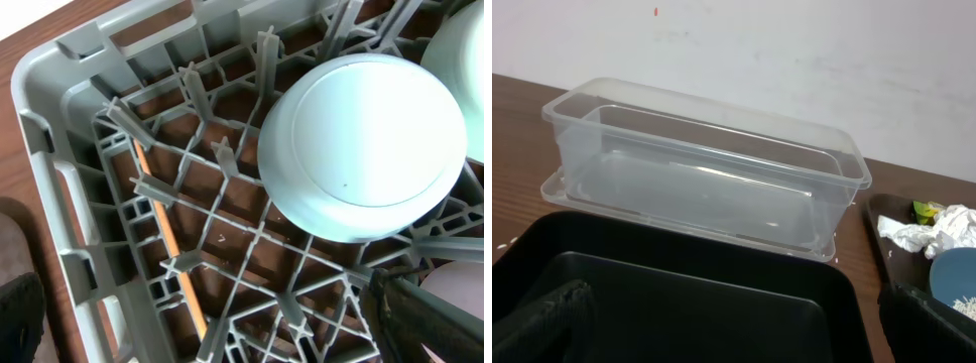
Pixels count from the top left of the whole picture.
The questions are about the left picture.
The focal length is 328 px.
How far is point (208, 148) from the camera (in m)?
0.284
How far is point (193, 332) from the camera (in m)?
0.259
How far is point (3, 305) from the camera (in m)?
0.081
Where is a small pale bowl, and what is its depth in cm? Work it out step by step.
Pixel: (363, 146)
Edges: (301, 77), (420, 216)
Size in pixels = √((420 - 301)² + (216 - 77)²) = 183 px
Actual size ≈ 9.8 cm
Depth = focal length × actual size / size in pixels = 328 × 9.8 / 183 = 17.6 cm
